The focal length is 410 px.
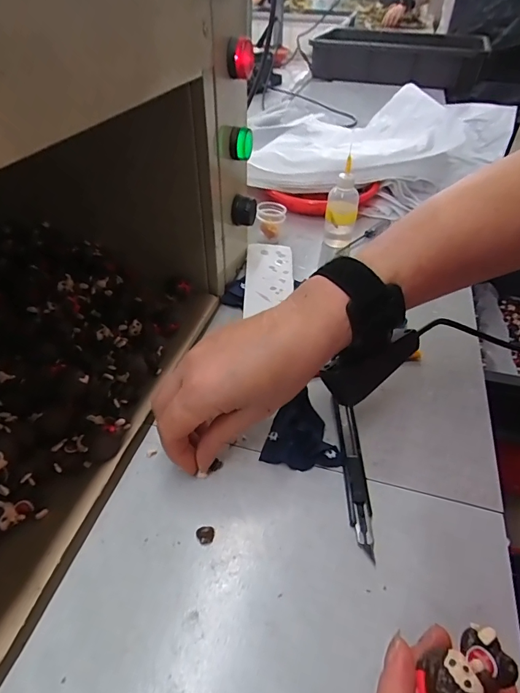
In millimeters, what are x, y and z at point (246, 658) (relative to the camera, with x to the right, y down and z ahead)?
(-7, 168, 217)

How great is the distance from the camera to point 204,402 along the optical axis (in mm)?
248

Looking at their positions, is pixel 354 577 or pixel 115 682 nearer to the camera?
pixel 115 682

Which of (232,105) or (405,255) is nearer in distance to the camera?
(405,255)

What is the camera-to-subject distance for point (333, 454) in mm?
315

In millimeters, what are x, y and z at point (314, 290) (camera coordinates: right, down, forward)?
(34, -35, 262)

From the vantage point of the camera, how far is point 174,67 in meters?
0.282

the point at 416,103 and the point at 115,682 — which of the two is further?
the point at 416,103

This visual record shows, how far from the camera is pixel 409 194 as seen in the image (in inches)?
25.98

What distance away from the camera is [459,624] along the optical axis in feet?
0.760

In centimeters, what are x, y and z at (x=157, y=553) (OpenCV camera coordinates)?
(-6.5, 13.2, 25.9)

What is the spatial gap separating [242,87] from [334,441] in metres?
0.323

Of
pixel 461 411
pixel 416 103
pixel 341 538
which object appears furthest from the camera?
pixel 416 103

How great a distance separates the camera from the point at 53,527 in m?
0.256

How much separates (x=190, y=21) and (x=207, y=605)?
0.374 metres

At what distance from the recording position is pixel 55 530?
0.253 meters

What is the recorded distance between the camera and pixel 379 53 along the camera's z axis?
4.446 feet

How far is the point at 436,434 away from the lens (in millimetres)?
335

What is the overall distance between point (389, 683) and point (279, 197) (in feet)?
1.948

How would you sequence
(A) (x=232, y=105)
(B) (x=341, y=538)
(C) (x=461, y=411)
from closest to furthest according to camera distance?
(B) (x=341, y=538), (C) (x=461, y=411), (A) (x=232, y=105)

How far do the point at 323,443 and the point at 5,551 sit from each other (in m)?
0.220

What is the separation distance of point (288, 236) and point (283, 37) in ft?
5.009

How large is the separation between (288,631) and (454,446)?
0.188 m
